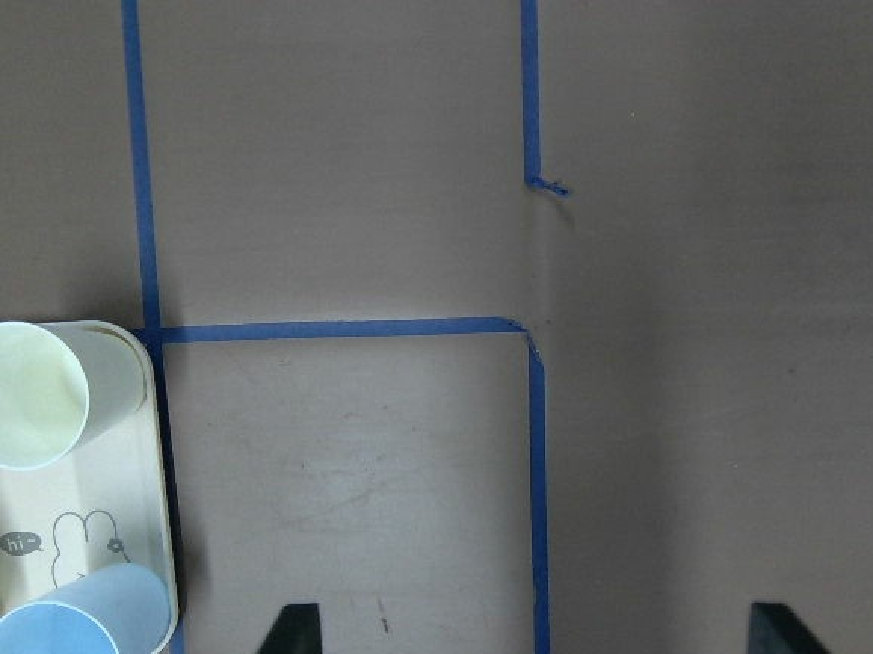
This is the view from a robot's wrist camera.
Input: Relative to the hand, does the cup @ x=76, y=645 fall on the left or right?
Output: left
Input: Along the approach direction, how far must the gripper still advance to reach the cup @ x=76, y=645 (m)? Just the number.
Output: 0.254
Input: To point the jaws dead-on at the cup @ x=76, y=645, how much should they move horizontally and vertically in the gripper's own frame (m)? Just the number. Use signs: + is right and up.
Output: (-0.268, -0.145)
